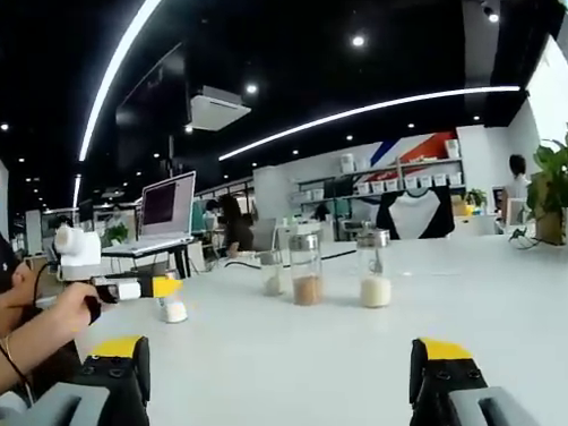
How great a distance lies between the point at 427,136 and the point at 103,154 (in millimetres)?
6892

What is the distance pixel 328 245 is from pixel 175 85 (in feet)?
3.14

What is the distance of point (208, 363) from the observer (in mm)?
227

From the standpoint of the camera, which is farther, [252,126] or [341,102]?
[252,126]

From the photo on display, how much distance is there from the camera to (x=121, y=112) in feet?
3.02

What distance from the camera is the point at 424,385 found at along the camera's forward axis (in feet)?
0.19

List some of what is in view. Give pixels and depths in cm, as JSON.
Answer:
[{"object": "bottle", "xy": [174, 311], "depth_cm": 34.7}]

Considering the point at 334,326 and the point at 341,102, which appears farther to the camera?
the point at 341,102

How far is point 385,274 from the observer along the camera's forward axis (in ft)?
1.12

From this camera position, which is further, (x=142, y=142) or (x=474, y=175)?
(x=474, y=175)

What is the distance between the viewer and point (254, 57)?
2573 mm

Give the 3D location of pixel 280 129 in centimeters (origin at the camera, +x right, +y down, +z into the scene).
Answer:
(-7.8, -174.4, 479.7)

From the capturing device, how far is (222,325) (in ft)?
1.10

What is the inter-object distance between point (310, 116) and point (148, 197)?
13.309 feet

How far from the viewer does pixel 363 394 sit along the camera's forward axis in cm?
15.3

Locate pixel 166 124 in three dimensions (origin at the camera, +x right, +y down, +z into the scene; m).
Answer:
(-0.405, -0.319, 0.726)

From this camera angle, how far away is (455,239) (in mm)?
849

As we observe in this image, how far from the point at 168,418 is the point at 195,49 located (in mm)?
3132
